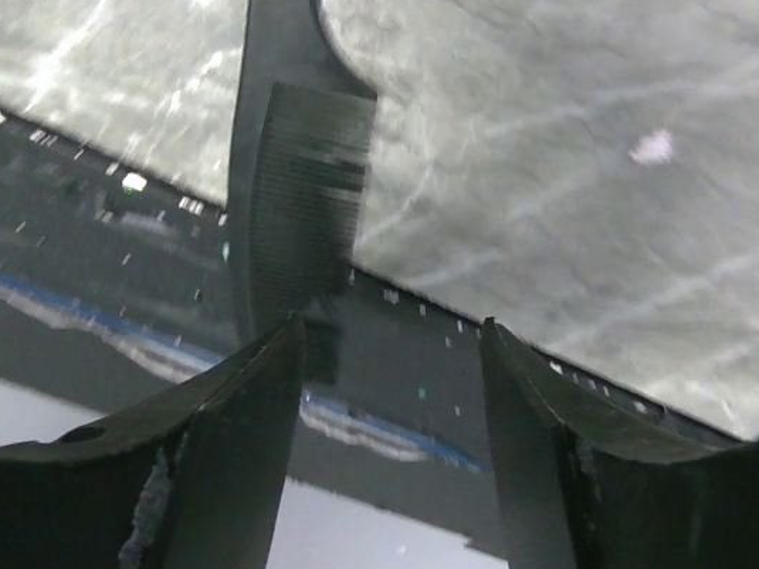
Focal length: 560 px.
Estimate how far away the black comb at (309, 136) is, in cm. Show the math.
Real size ≈ 3.5 cm
Opposite edges: (234, 129), (370, 142)
Size in pixels = √((370 - 234)² + (142 - 129)²) = 137 px
Distance = focal length · real size / size in pixels = 560 · 3.5 / 137 = 14.3 cm
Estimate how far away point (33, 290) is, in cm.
18.1
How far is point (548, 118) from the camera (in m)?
0.134
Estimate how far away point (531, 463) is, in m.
0.090
